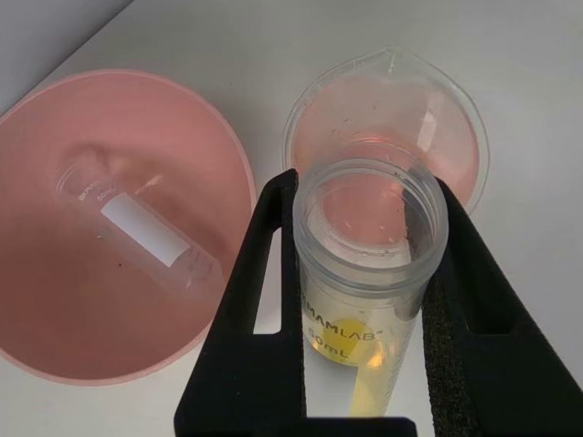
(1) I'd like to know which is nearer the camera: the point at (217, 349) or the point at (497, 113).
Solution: the point at (217, 349)
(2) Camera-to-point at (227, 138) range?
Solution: 22.7 cm
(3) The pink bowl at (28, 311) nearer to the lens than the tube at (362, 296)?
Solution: no
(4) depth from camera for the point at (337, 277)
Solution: 9.5 cm
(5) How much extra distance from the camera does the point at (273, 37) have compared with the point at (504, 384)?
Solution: 24.6 cm
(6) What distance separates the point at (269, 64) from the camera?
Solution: 31.2 cm
